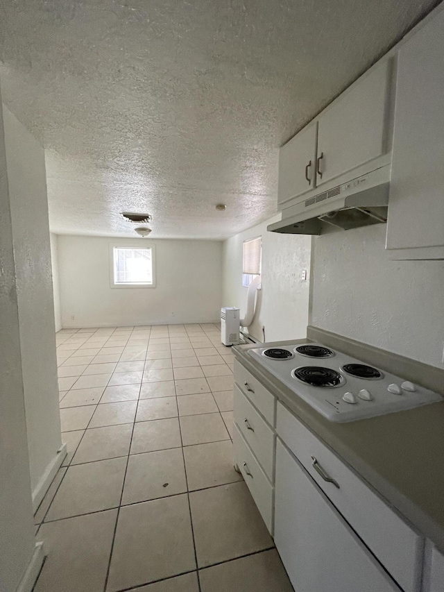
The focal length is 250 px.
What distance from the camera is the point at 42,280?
1579 mm

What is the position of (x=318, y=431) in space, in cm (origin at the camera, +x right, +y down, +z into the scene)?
(31, 44, 80)

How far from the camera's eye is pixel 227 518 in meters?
1.37

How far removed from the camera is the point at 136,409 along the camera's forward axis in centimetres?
244

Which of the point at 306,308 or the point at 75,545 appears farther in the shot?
the point at 306,308

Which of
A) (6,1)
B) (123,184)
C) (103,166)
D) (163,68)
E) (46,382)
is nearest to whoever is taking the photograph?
(6,1)

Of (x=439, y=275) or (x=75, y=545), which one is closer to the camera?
(x=439, y=275)

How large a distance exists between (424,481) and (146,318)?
601 cm

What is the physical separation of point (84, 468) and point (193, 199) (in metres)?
2.58

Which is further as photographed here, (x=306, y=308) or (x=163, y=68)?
(x=306, y=308)

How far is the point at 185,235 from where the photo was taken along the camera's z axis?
538cm

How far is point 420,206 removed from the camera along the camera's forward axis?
2.62 ft

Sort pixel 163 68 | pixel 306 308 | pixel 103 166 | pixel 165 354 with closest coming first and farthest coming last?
pixel 163 68 → pixel 103 166 → pixel 306 308 → pixel 165 354

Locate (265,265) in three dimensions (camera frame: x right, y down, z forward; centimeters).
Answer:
(67, -47, 384)

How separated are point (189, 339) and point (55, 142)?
12.7 feet

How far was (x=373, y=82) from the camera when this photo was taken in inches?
37.1

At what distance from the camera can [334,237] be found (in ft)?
5.11

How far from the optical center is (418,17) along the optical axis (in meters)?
0.79

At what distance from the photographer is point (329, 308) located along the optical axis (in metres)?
1.61

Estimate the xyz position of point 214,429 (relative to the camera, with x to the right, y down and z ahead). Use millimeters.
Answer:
(-63, 1150, 2127)

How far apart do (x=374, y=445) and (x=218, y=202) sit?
269 cm

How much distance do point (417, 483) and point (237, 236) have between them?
489 cm

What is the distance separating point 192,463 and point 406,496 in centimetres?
156
